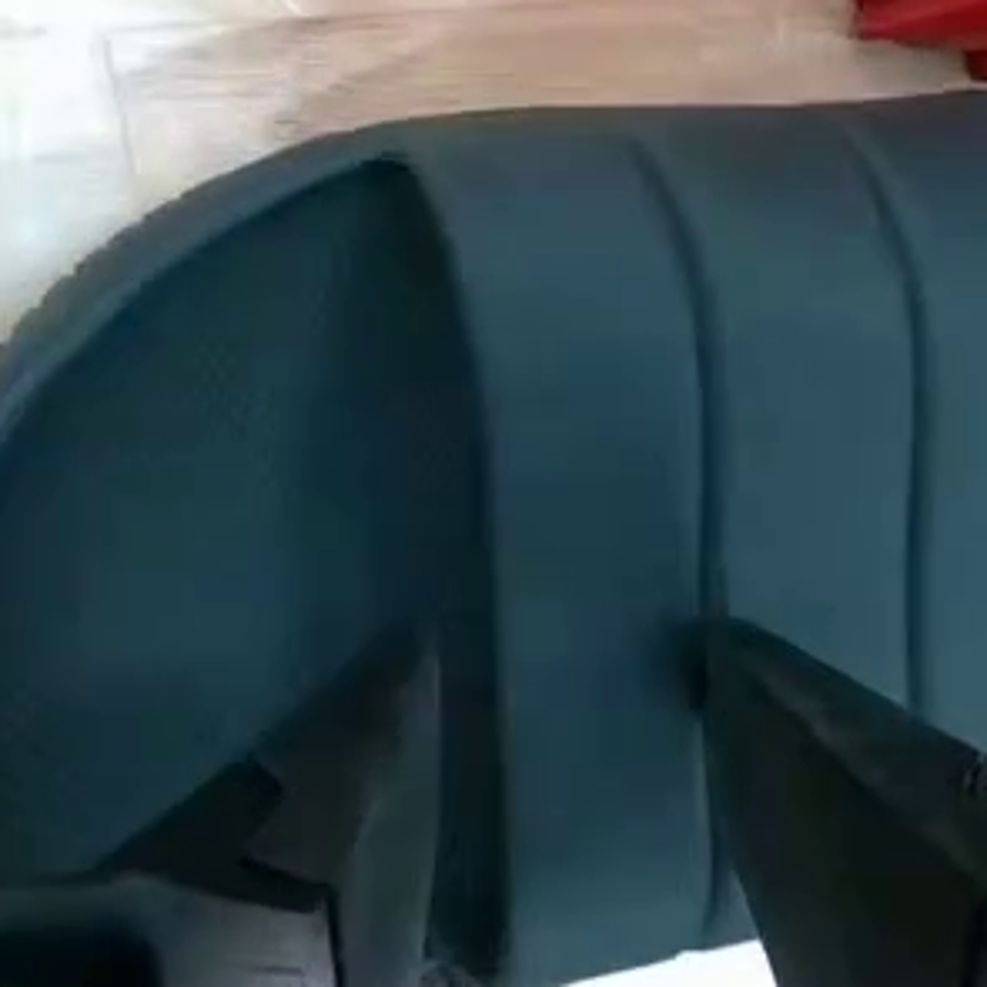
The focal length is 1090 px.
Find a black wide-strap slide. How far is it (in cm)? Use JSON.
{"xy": [533, 386], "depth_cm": 10.8}
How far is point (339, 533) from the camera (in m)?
0.119
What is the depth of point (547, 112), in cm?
12.6
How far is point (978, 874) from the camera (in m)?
0.060
